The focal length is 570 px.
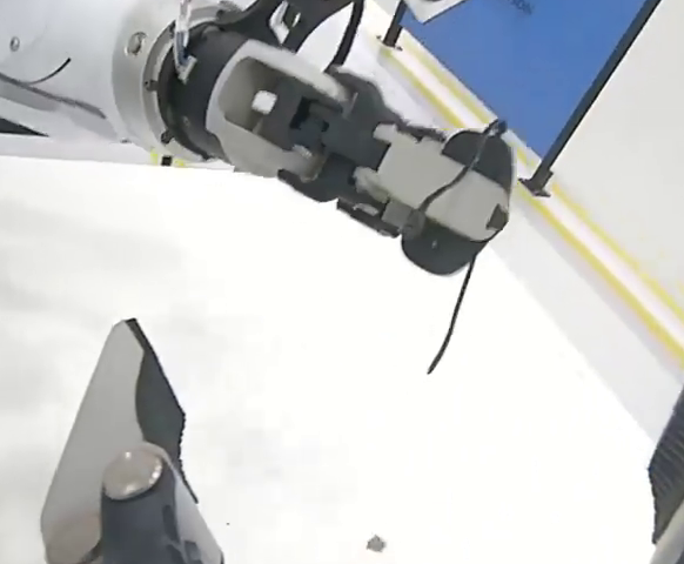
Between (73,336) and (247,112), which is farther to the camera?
(73,336)

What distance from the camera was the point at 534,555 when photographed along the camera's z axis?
41.6cm

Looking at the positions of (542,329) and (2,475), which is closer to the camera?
(2,475)

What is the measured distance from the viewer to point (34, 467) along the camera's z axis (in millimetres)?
349

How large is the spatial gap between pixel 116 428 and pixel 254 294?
1.324 ft

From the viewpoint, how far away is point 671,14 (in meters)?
1.46

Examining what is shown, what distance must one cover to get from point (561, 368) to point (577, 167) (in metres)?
1.36

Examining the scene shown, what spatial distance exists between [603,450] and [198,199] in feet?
1.44

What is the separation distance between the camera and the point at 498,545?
1.356 ft

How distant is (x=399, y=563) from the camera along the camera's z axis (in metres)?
0.38

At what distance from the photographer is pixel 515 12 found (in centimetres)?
188.4

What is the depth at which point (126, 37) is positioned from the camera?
0.869 ft

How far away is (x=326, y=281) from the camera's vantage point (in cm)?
54.1

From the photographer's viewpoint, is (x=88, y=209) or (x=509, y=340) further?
(x=509, y=340)

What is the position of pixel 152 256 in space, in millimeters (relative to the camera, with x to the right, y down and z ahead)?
(-148, -22, 483)

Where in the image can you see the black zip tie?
[453,314]

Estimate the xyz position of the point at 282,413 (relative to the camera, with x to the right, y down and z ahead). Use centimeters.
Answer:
(-4.3, 9.1, 43.2)

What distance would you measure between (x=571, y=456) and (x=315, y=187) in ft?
1.29
